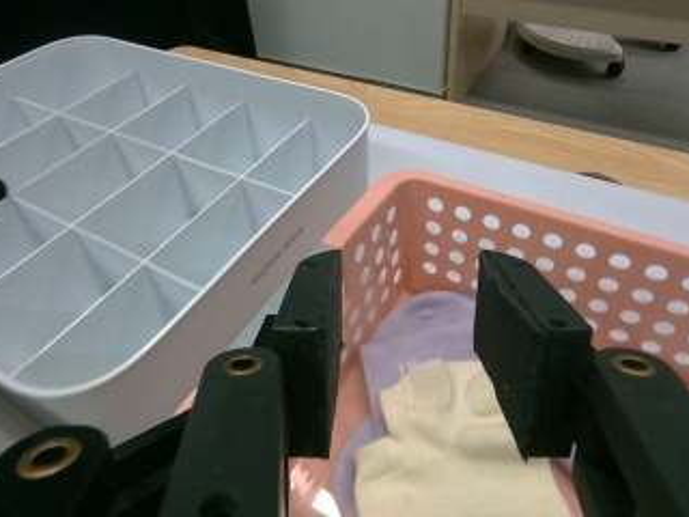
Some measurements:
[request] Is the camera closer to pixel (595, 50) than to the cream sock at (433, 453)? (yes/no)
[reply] no
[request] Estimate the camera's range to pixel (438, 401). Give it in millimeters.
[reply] approx. 213 mm
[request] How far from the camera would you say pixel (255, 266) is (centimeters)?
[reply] approx. 22.9 cm
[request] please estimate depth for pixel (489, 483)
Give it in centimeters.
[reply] approx. 18.7 cm
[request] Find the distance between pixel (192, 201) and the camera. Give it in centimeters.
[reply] approx. 34.0 cm
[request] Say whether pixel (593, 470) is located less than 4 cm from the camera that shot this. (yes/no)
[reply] no
